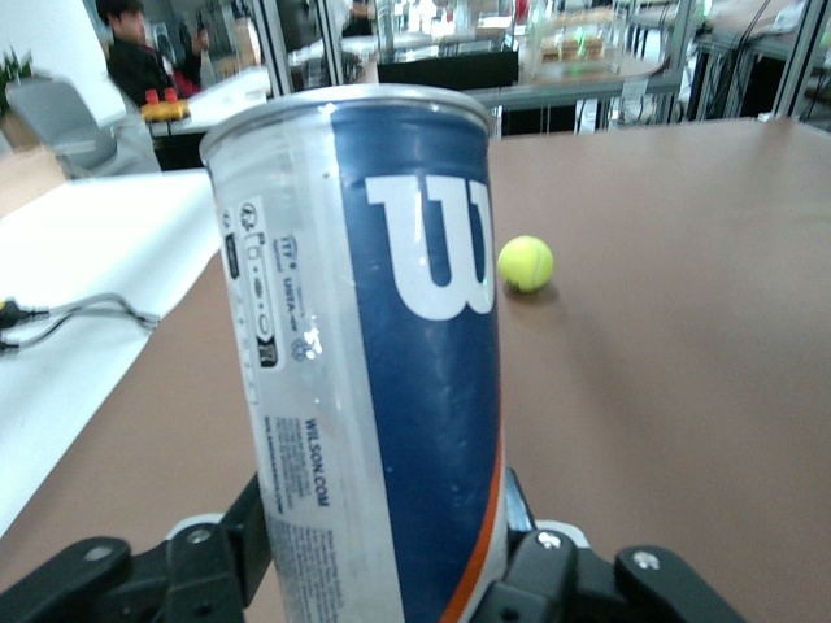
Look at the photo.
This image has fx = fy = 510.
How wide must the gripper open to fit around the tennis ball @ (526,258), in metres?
Approximately 0.068 metres
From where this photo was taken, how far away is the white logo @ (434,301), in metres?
Approximately 0.107 metres
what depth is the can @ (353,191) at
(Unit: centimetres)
Approximately 10.0 centimetres
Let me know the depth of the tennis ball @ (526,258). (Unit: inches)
Approximately 24.3 inches
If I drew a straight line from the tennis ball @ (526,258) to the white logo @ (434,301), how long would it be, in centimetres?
Approximately 53.2 centimetres
